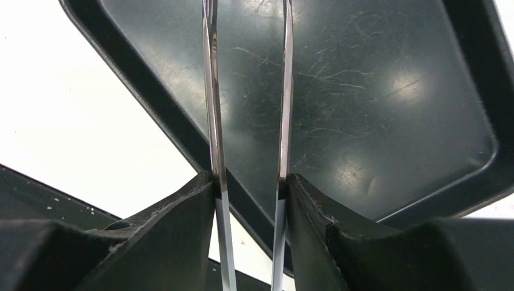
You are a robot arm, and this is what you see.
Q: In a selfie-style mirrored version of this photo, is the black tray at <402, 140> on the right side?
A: no
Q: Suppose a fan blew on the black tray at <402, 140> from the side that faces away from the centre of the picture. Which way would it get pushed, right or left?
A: left
